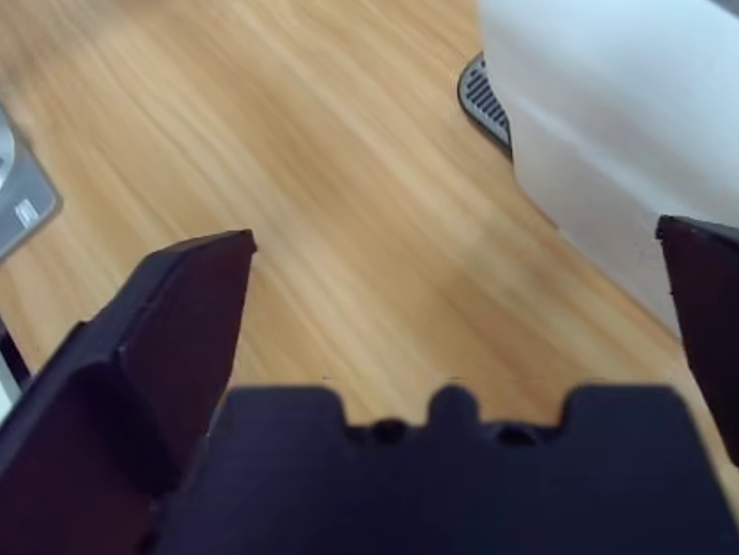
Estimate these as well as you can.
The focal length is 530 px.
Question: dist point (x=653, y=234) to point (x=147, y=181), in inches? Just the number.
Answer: 16.4

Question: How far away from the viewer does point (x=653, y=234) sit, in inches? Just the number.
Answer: 9.6

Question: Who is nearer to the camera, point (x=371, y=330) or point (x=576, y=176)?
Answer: point (x=576, y=176)

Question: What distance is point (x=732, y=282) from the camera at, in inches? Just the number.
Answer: 3.3

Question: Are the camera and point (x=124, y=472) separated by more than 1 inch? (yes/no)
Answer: Yes.

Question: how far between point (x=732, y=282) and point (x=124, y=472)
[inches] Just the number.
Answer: 4.0

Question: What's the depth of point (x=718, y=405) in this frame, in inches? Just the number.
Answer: 3.4

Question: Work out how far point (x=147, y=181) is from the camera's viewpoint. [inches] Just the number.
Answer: 19.2

